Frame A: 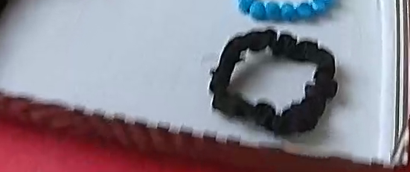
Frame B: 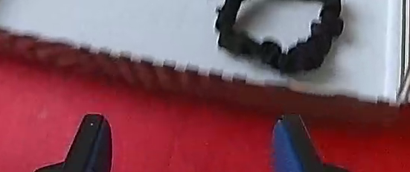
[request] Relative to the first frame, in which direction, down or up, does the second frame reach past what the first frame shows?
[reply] Down.
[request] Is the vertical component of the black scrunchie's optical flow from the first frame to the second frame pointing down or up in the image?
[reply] Up.
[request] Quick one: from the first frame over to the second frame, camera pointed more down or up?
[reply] Down.
